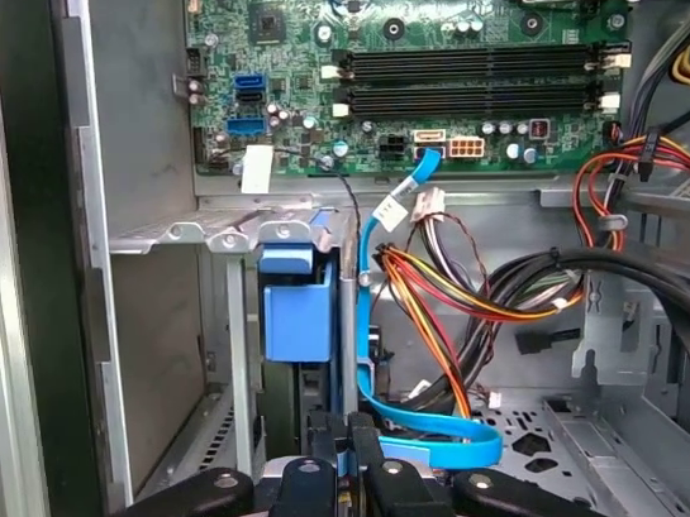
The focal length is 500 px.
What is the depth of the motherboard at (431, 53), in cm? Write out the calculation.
Physical size ≈ 23.8 cm
Endpoints: (188, 53), (628, 53)
Size in pixels = 628 − 188 = 440 px
Distance from the camera = focal length × physical size ÷ size in pixels = 500 × 23.8 ÷ 440 = 27.0 cm
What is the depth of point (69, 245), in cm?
15.4
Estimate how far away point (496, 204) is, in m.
0.301
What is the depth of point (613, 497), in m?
0.221
